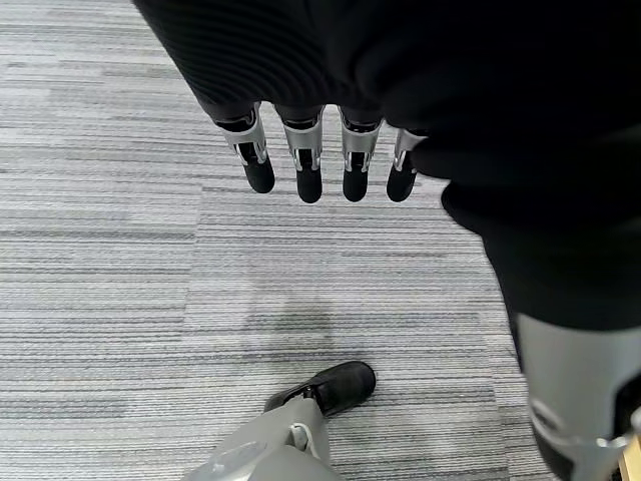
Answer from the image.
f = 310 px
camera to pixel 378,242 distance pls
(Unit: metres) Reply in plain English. Relative to the camera, pixel 378,242 sits at a depth of 0.609 metres.
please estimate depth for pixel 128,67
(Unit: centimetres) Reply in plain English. Pixel 128,67 appears at a camera distance of 69.8 centimetres.
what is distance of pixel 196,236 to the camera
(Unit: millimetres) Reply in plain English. In camera coordinates, pixel 196,236 has a depth of 574 millimetres.
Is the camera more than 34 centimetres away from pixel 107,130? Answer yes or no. yes
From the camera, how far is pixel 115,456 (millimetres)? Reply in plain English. Pixel 115,456 has a depth from the camera of 457 millimetres.
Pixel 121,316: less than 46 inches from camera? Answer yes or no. yes
